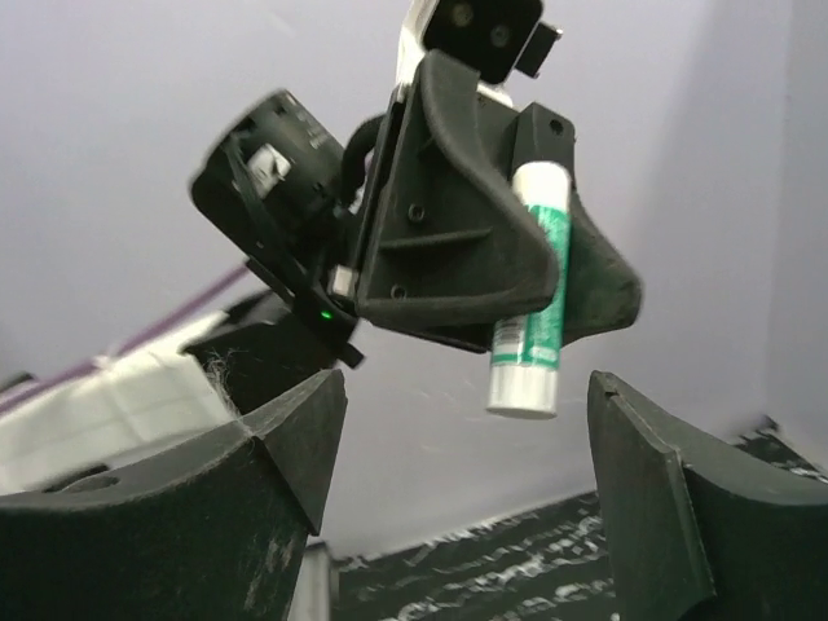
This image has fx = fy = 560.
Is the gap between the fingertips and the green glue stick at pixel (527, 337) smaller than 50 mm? Yes
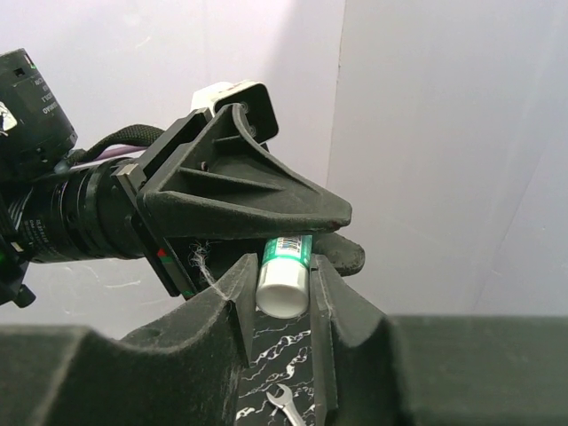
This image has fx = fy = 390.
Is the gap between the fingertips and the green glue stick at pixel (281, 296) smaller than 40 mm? Yes
